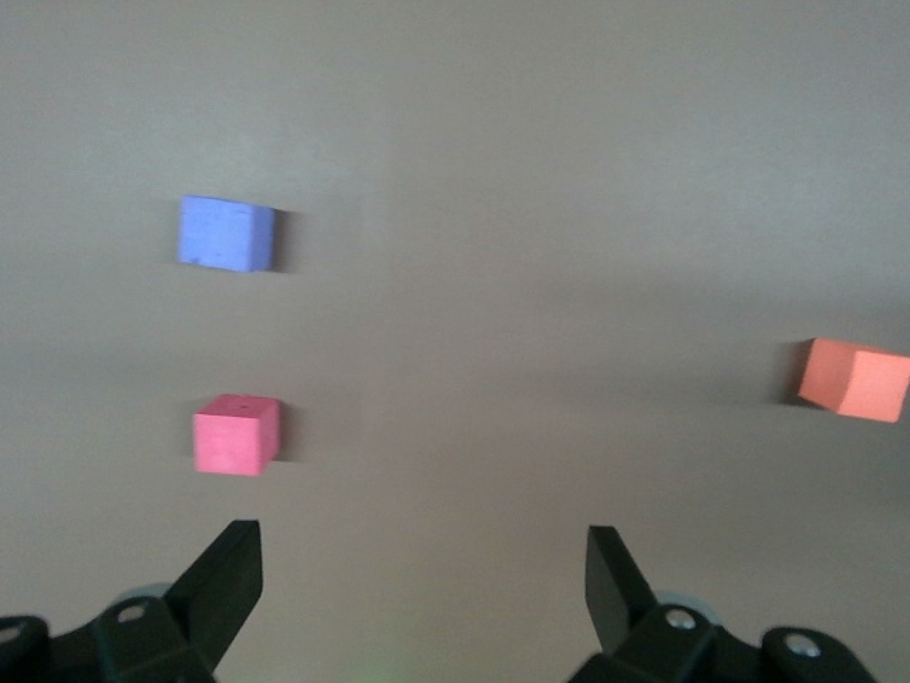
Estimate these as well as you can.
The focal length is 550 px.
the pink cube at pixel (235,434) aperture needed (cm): 8
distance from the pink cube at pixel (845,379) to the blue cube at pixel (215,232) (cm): 59
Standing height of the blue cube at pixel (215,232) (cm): 6
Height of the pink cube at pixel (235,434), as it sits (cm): 6
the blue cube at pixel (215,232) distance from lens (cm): 48
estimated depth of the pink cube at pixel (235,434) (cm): 52
